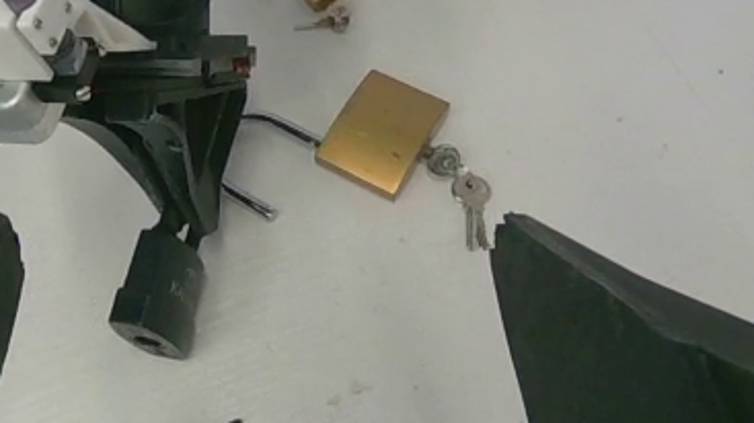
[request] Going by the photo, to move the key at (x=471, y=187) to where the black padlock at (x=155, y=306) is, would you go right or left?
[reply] left
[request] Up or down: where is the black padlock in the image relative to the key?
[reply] down
